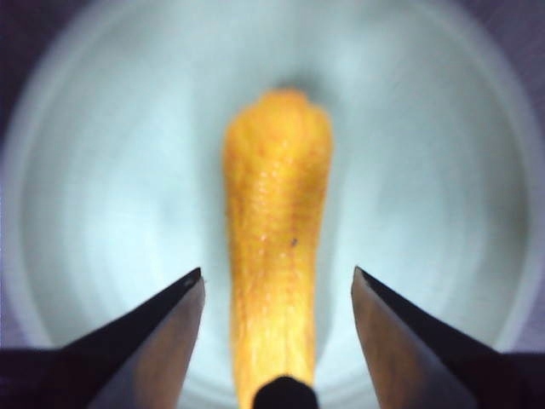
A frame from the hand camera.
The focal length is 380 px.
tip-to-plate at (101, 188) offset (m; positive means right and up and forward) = [-0.074, +0.020, +0.037]
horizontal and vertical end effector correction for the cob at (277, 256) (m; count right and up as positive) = [-0.001, +0.005]
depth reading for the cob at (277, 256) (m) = 0.138
